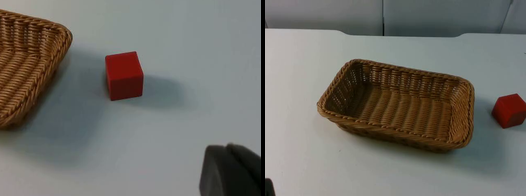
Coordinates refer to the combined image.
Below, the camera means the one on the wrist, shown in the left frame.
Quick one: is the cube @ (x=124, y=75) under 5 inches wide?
yep

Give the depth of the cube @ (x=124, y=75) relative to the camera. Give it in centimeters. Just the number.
46.0

